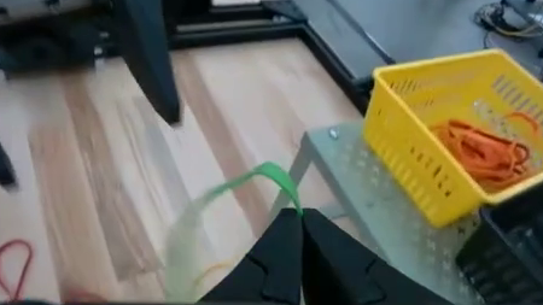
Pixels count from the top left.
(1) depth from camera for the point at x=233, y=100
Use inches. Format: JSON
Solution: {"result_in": 19.9}
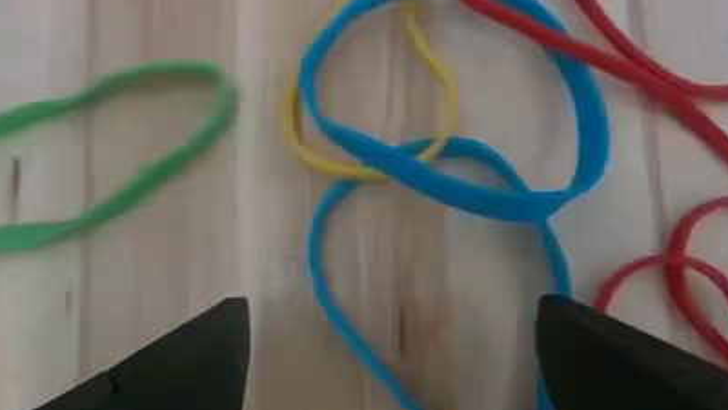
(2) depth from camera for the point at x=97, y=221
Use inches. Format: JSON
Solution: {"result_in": 4.9}
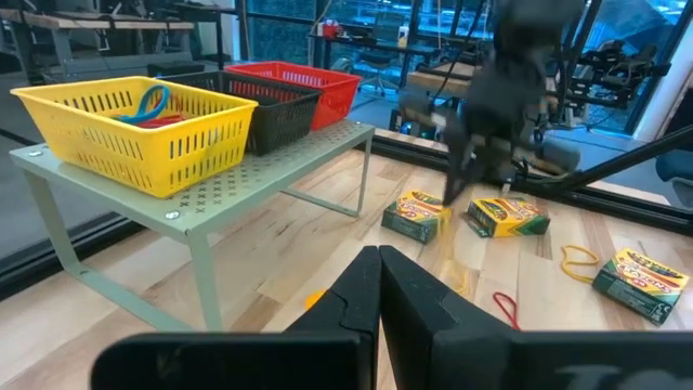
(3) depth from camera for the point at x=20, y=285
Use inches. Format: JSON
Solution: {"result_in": 13.3}
